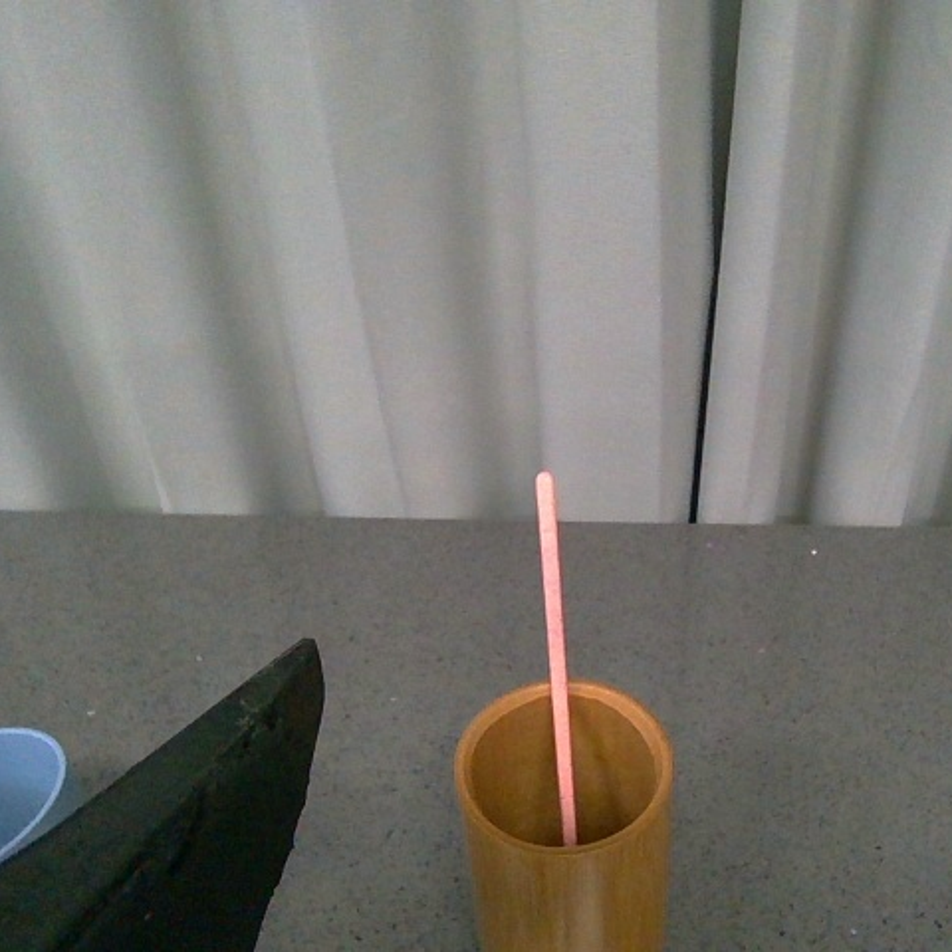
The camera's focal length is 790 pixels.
### How does the arm need to move the fingertips, in the gripper frame, to reach the cup at pixel (548,897) (mm)? A rough figure will do. Format: JSON Use signs: + is right and up and forward.
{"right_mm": -15, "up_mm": -180, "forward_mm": 82}

